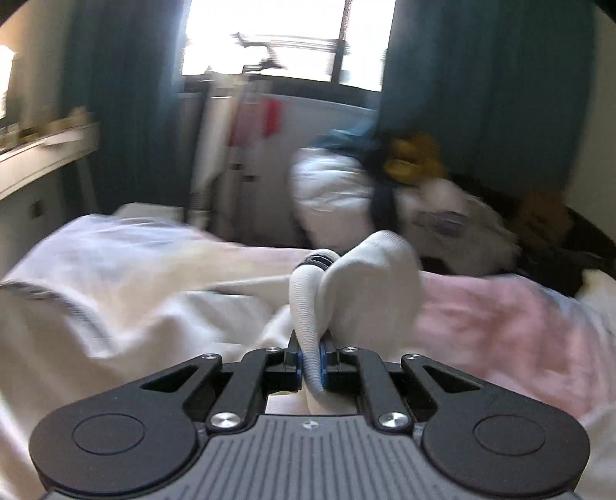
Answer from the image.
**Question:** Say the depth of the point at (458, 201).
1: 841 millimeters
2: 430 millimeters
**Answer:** 1: 841 millimeters

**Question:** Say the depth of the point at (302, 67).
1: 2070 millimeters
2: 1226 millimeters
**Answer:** 2: 1226 millimeters

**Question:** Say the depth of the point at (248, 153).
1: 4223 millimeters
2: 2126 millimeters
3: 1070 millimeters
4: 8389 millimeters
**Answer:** 3: 1070 millimeters

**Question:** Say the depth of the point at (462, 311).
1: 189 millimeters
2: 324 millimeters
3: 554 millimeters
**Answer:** 2: 324 millimeters

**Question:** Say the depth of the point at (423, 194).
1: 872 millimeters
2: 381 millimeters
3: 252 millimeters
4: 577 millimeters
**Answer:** 1: 872 millimeters

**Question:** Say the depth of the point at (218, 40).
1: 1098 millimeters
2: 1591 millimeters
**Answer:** 1: 1098 millimeters

